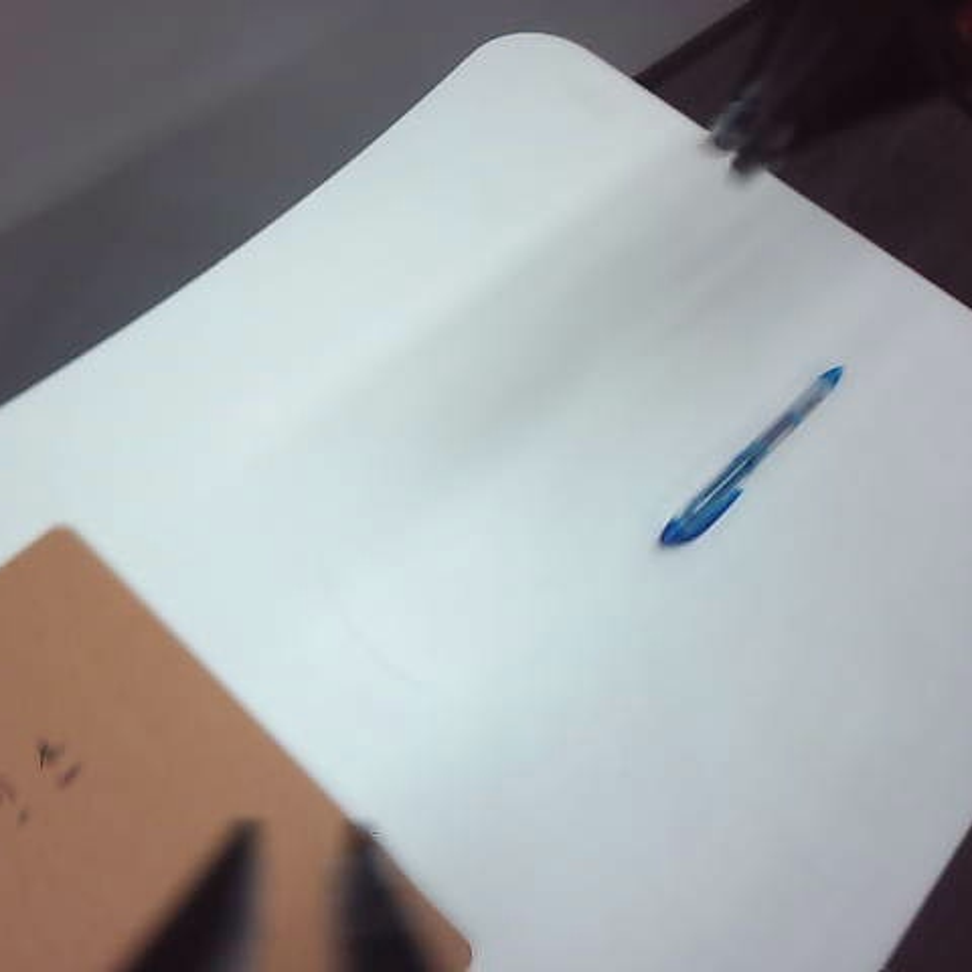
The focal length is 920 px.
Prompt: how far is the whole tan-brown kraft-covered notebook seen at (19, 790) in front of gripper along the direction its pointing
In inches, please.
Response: Measured along the approach axis, the fingertips are short of the whole tan-brown kraft-covered notebook seen at (19, 790) by 7.7 inches.

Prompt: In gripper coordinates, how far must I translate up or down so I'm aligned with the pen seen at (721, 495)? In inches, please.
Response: The gripper's vertical error to the pen seen at (721, 495), expressed in its own frame, is 5.6 inches down.

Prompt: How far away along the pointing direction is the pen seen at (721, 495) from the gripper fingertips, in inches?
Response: Ignoring sideways offset, the pen seen at (721, 495) is ahead of the fingertips along the approach axis by 12.9 inches.

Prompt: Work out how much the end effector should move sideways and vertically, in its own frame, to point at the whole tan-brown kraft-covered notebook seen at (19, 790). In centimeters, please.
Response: The sideways and vertical offset from the gripper's axis to the whole tan-brown kraft-covered notebook seen at (19, 790) is 13.9 centimeters left and 20.1 centimeters down.

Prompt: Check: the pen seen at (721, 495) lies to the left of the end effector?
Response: No

